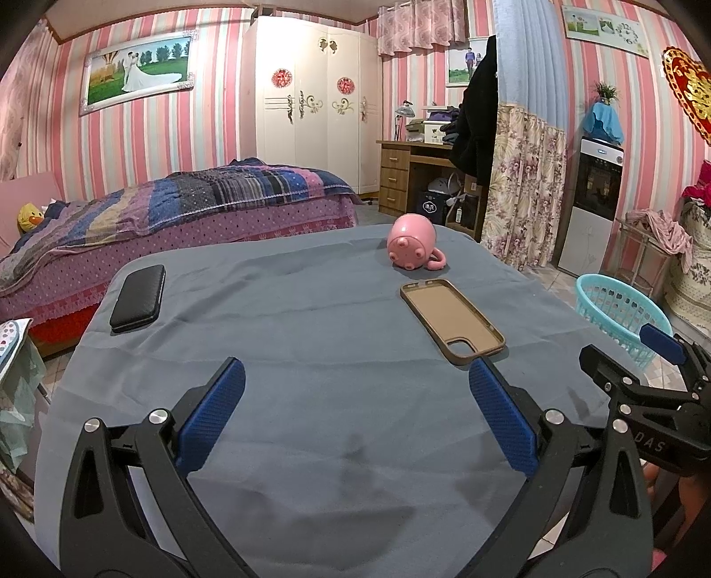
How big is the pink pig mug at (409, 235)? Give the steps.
Real size ≈ 8.8 cm
Edge pixels: (402, 215), (420, 266)
Size in the image = √((420 − 402)² + (266 − 215)²) = 54 px
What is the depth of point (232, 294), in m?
0.348
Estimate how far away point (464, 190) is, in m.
1.960
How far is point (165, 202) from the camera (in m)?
0.946
